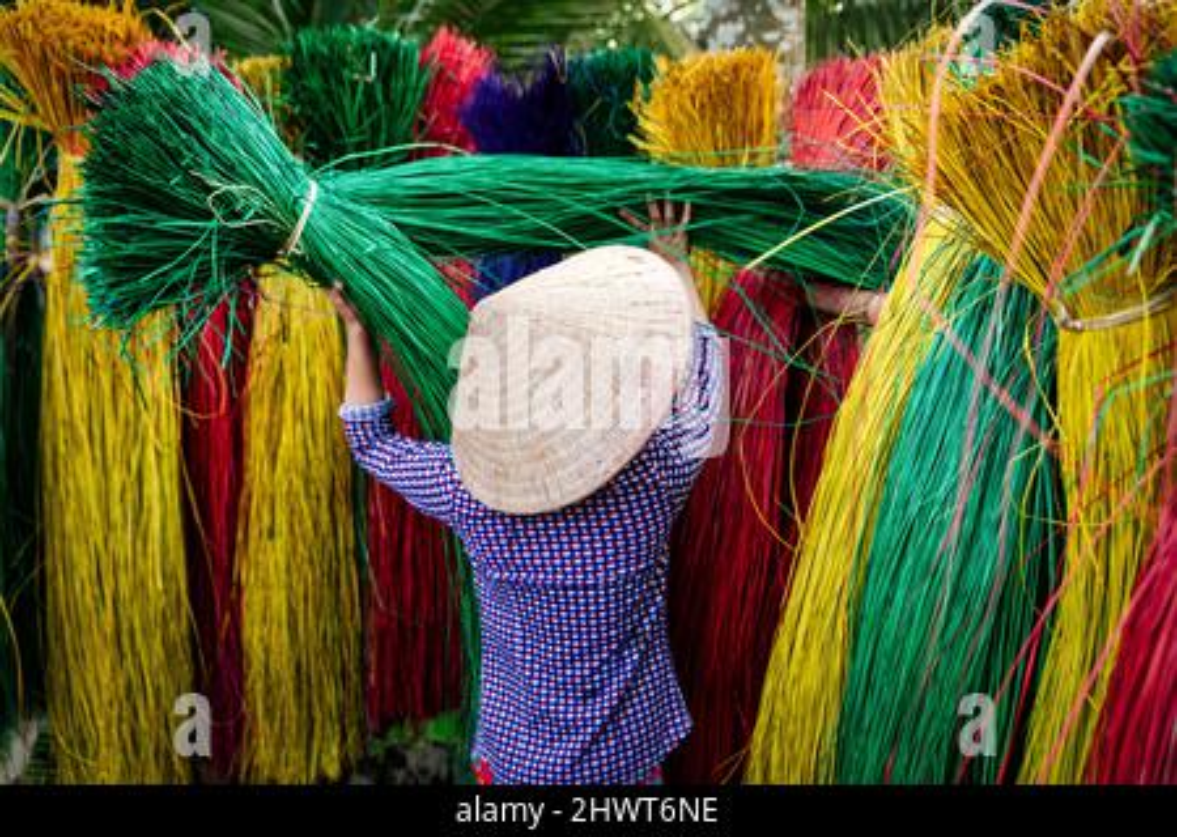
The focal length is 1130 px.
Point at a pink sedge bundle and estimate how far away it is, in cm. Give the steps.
Location: (733, 540)
Opposite edges: (707, 780), (770, 278)
Span in pixels = √((770 - 707)² + (780 - 278)²) = 506 px
Physical span ≈ 88.0 cm
Depth = focal length · physical span / span in pixels = 1130 · 88.0 / 506 = 196.5 cm
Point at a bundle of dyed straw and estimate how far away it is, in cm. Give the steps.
Location: (391, 218)
Opposite edges: (85, 202), (901, 234)
Span in pixels = √((901 - 85)² + (234 - 202)²) = 817 px
Physical span ≈ 128.7 cm
Depth = focal length · physical span / span in pixels = 1130 · 128.7 / 817 = 178.0 cm
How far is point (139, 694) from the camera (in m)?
2.183
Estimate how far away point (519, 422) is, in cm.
154.9
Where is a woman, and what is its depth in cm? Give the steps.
Location: (568, 503)
Opposite edges: (563, 780), (574, 257)
Span in pixels = √((574 - 563)² + (780 - 257)²) = 523 px
Physical span ≈ 77.4 cm
Depth = focal length · physical span / span in pixels = 1130 · 77.4 / 523 = 167.2 cm
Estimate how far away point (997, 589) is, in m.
1.409
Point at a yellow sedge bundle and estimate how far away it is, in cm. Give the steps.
Location: (846, 527)
Opposite edges: (772, 783), (935, 223)
Span in pixels = √((935 - 772)² + (783 - 223)²) = 583 px
Physical span ≈ 82.0 cm
Depth = focal length · physical span / span in pixels = 1130 · 82.0 / 583 = 158.9 cm
